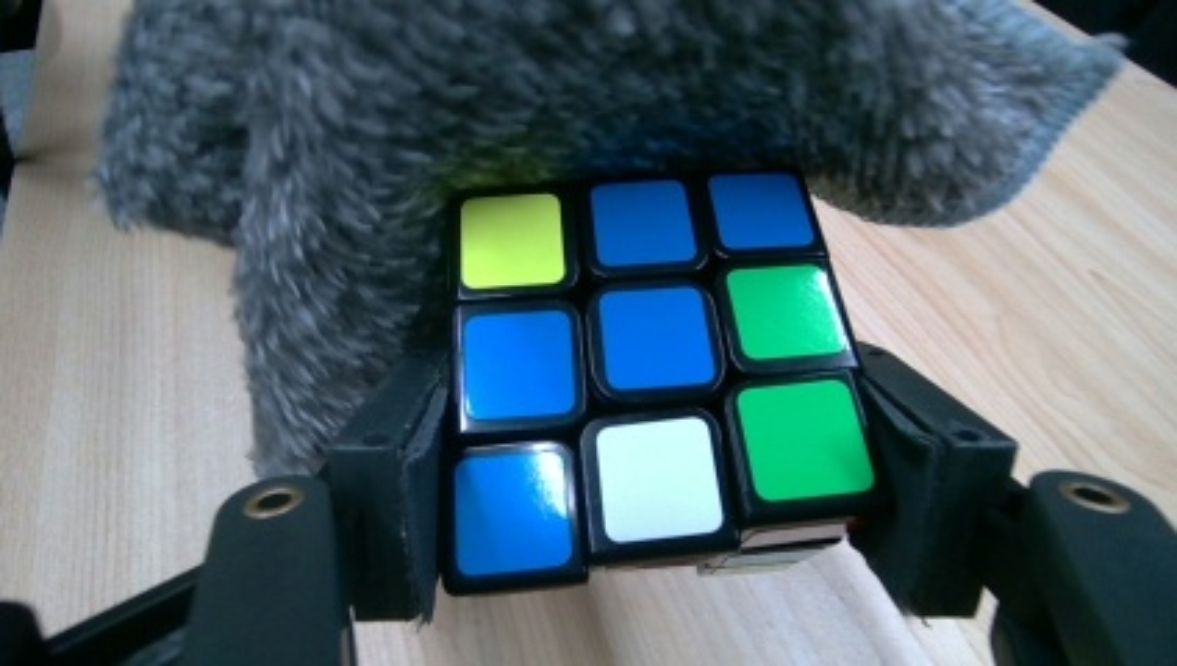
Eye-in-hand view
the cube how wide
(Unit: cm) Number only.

5.4

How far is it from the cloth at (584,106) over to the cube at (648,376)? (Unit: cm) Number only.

4.4

